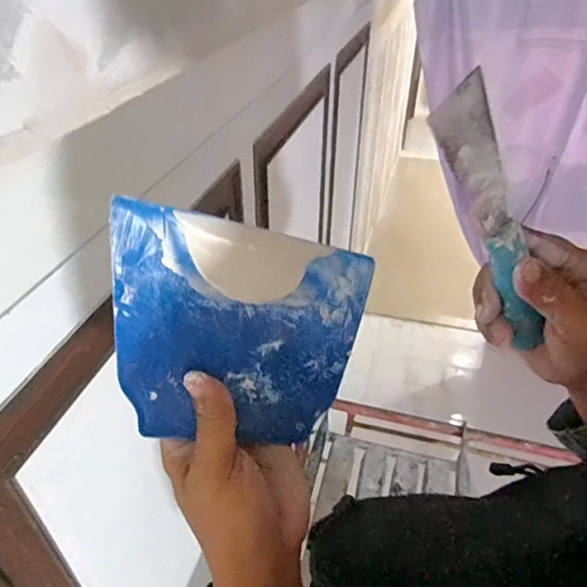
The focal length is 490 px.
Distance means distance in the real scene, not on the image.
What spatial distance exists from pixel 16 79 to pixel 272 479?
0.234 m

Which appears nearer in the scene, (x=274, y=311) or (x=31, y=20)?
(x=31, y=20)

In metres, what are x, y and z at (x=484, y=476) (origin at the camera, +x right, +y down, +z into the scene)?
(0.566, 0.552, 1.463)

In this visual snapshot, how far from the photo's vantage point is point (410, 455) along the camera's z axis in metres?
1.608

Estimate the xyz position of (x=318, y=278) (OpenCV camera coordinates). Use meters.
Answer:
(0.016, -0.009, 0.316)

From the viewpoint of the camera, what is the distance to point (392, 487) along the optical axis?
4.884 ft

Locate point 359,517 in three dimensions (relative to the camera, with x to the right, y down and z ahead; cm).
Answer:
(5.1, 17.7, 37.6)

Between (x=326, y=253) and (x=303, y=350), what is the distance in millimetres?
65

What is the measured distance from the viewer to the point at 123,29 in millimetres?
273

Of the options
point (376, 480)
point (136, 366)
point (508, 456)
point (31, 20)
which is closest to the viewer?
point (31, 20)

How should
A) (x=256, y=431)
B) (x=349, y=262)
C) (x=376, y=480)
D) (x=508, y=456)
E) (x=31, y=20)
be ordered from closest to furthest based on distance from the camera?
(x=31, y=20) → (x=256, y=431) → (x=349, y=262) → (x=376, y=480) → (x=508, y=456)

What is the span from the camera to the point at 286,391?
0.303 m

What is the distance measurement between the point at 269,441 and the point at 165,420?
0.068 m

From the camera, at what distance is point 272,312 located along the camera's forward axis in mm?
299

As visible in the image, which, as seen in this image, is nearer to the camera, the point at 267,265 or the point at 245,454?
the point at 245,454

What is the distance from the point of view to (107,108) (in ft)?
0.889

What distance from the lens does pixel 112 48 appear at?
0.873 ft

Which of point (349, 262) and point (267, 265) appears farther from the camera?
point (349, 262)

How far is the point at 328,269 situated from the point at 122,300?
131 millimetres

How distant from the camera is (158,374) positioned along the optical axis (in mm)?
265

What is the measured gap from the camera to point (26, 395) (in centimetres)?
65.6

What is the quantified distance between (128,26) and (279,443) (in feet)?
0.851

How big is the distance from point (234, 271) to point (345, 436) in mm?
1490
